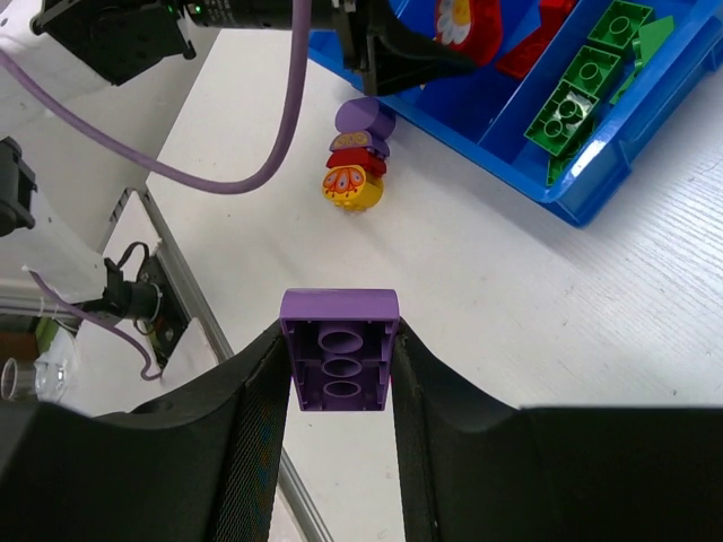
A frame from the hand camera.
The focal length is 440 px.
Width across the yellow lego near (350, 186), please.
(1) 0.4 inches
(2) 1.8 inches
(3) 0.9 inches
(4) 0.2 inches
2
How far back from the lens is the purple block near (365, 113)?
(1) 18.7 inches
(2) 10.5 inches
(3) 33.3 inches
1
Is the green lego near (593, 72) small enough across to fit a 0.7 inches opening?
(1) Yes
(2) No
2
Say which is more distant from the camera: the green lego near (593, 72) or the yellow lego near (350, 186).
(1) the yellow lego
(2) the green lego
1
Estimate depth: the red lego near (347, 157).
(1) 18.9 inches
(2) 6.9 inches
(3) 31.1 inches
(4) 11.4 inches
1
